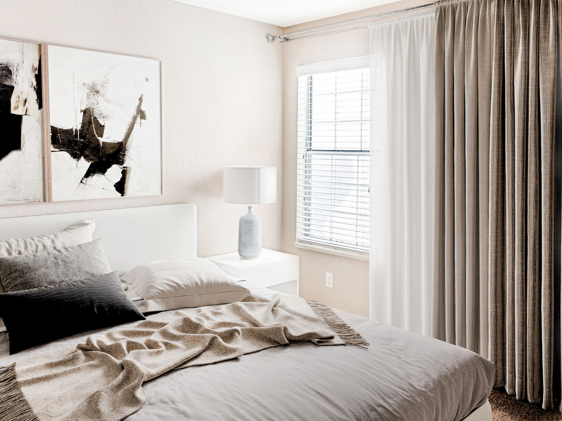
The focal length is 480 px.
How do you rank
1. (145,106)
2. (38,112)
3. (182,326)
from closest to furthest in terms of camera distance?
(182,326) < (38,112) < (145,106)

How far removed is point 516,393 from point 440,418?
1282mm

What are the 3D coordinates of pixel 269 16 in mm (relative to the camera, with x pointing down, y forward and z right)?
(-1541, 3838, -93)

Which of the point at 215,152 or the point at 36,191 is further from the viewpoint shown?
the point at 215,152

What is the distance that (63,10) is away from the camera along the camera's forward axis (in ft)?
9.48

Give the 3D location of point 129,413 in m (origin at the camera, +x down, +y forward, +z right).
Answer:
(0.63, 1.51, -0.47)

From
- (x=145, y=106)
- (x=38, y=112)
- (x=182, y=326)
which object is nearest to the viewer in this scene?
(x=182, y=326)

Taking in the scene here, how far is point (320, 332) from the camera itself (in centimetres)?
212

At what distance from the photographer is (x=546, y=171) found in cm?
263

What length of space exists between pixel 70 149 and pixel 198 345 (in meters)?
1.68

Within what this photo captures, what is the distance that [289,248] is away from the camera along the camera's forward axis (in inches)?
172

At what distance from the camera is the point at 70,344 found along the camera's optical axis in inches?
81.6

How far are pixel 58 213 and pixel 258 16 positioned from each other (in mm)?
2147

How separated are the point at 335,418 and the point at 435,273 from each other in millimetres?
1793

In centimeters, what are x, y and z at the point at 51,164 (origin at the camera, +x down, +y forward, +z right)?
(-28, 291, -138)

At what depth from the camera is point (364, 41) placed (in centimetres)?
363

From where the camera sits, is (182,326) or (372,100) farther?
(372,100)

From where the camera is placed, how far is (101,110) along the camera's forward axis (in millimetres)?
3115

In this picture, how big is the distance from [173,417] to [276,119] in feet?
10.1

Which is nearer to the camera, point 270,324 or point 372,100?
point 270,324

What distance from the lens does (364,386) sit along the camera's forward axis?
1.73 metres

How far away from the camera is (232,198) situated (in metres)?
3.57

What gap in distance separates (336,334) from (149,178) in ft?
6.15
